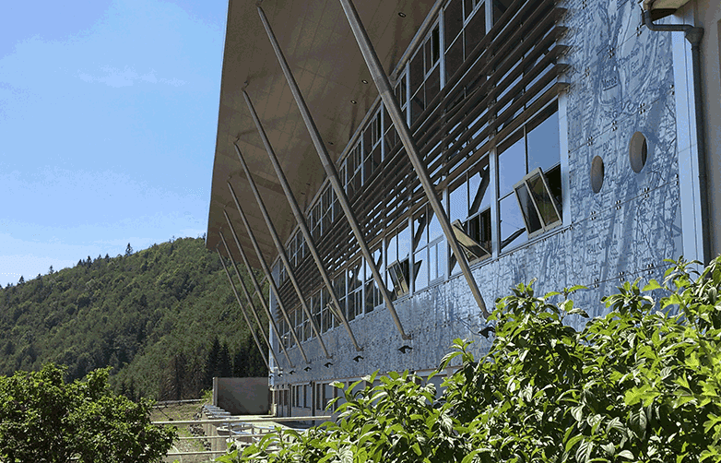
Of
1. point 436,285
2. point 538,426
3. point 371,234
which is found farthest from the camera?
point 371,234

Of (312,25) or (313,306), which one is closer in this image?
(312,25)

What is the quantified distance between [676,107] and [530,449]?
219 inches

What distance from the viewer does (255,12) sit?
58.2 feet

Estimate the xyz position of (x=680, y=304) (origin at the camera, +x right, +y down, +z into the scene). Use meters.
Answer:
(1.54, 0.35, 3.42)

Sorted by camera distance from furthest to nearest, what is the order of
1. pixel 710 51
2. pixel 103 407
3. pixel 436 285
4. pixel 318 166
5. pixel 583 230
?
pixel 318 166
pixel 436 285
pixel 103 407
pixel 583 230
pixel 710 51

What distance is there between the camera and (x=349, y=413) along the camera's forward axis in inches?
125

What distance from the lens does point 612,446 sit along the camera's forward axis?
212 cm

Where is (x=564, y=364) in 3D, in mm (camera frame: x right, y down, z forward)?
(865, 564, 3013)

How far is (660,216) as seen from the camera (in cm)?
741

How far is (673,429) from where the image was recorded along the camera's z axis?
2.43m

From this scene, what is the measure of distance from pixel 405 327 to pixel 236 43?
9.06 metres

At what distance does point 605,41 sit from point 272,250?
127 feet

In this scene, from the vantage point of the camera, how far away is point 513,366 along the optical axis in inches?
126

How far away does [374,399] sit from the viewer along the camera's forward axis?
10.1ft

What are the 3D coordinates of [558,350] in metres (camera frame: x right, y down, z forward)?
(0.86, 0.51, 3.09)

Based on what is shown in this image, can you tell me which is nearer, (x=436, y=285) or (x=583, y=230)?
(x=583, y=230)

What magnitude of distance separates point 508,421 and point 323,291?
96.4 feet

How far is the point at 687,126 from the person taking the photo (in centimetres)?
706

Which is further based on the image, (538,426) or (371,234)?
(371,234)

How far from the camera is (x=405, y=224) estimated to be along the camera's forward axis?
59.2 ft

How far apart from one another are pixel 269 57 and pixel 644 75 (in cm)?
1393

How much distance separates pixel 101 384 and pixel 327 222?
1753 cm
